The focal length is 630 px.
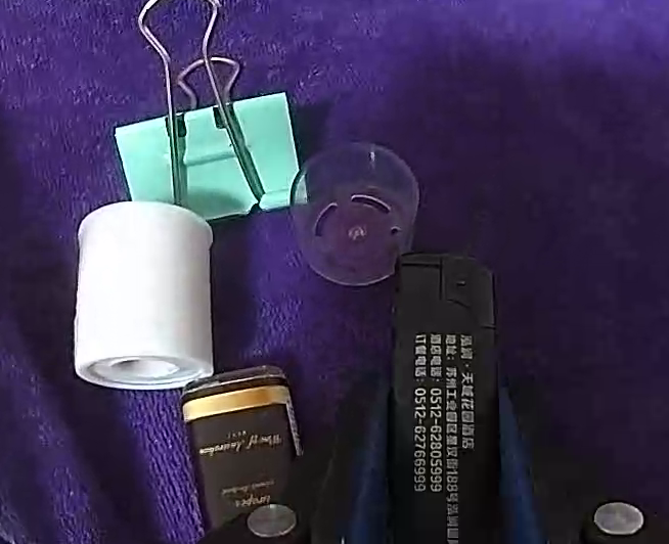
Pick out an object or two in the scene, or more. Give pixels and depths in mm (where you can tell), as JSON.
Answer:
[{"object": "clear cap", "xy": [356, 224]}, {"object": "black lighter", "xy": [443, 350], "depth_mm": 121}, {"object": "brown lighter", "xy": [241, 442], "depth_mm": 118}, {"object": "purple towel", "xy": [553, 12], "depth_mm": 172}, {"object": "green binder clip", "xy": [211, 150], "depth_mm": 138}, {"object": "white roll", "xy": [144, 293], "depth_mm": 115}]

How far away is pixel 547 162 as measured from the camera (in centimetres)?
15.0

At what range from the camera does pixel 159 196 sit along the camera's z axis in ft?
0.461

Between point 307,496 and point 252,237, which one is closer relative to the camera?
point 307,496

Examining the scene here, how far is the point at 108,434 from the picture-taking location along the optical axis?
12.7 centimetres

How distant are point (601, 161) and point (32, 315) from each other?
5.66 inches

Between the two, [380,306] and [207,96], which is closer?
[380,306]

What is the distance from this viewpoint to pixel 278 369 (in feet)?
0.417

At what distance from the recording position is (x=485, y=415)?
0.374 feet

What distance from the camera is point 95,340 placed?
11.1 cm

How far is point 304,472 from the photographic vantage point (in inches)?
3.77

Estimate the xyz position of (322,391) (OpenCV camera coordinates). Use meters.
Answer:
(-0.003, 0.025, 0.131)

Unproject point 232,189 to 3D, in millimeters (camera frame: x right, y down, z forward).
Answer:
(-24, -18, 142)

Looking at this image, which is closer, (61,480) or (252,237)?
(61,480)

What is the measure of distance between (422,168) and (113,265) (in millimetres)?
78

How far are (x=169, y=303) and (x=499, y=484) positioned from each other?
69 mm

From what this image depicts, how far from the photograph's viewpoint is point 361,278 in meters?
0.140

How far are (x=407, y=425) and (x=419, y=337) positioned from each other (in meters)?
0.018
